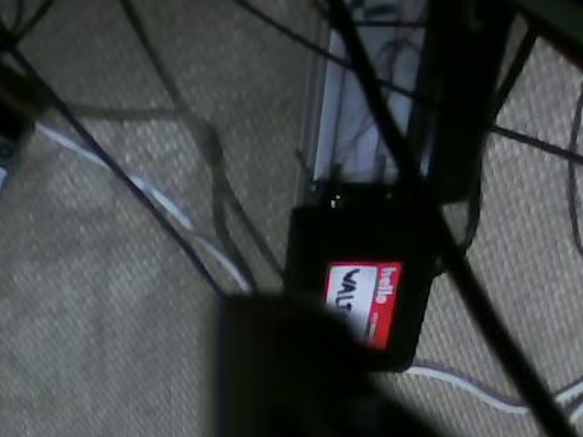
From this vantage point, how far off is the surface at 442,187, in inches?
23.9in from the camera.
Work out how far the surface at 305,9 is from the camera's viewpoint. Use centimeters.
Its depth is about 59.1cm.
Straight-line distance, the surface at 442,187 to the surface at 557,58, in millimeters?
The distance is about 144mm.
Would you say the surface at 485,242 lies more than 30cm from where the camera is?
yes
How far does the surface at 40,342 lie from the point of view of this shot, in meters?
It's about 0.688m away.
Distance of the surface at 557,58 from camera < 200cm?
yes
